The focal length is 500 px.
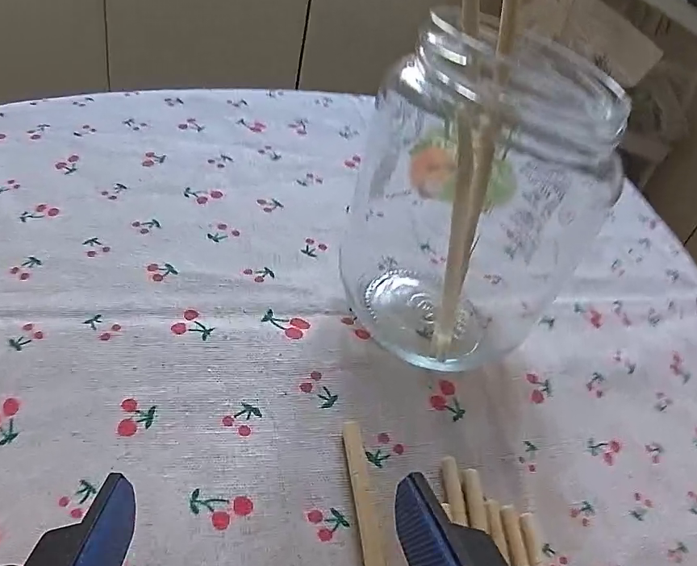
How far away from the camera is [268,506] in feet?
0.454

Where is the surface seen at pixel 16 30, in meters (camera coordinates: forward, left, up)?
(0.714, 0.600, 0.524)

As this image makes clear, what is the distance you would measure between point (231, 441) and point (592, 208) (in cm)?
13.6

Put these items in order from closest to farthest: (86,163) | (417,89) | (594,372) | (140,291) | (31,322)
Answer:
(417,89) < (31,322) < (140,291) < (594,372) < (86,163)

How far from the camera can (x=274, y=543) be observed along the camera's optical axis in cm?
13.0

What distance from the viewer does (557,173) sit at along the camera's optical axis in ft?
0.421

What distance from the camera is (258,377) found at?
170 millimetres

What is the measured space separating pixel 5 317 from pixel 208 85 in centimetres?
86.2

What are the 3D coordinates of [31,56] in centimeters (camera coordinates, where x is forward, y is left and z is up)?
(76.3, 59.1, 48.0)

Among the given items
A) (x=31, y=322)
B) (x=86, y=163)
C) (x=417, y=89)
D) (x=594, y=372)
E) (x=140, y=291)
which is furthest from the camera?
(x=86, y=163)

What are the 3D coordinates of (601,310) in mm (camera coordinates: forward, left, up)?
(247, -139, -10)

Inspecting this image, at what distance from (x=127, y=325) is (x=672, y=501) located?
24.4 centimetres

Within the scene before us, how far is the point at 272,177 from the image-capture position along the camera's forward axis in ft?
0.842

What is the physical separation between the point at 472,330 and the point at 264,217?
0.367ft

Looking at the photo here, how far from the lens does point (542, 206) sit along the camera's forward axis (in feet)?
0.442

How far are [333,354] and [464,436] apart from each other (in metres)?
0.058

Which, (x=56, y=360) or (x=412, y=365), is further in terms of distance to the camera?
(x=412, y=365)

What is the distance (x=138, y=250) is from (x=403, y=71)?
0.132 meters

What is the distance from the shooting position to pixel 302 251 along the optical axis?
222 millimetres

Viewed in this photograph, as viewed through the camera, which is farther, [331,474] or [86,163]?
[86,163]

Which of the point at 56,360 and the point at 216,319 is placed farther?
the point at 216,319

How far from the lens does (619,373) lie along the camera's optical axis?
0.714 ft

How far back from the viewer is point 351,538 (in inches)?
5.41
